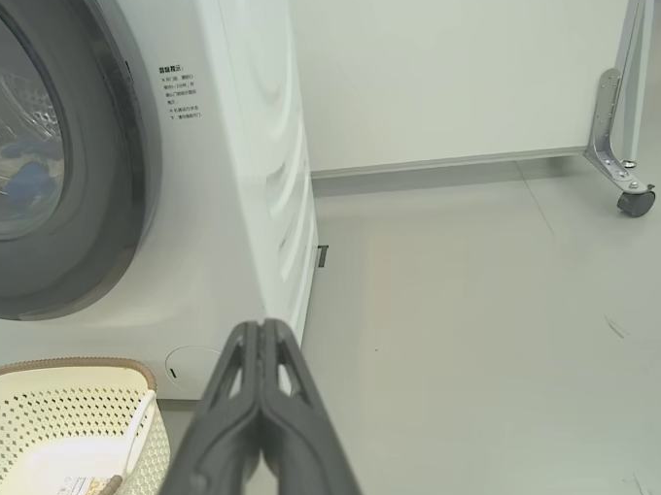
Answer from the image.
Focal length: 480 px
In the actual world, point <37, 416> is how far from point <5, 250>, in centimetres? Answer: 26.6 cm
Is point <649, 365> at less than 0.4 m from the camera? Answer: nope
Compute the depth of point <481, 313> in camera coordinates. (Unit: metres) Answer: 0.817 m
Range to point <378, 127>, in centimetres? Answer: 113.1 cm
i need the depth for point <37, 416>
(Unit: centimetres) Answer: 62.7 cm
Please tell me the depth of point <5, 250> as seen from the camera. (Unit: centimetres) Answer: 51.4 cm
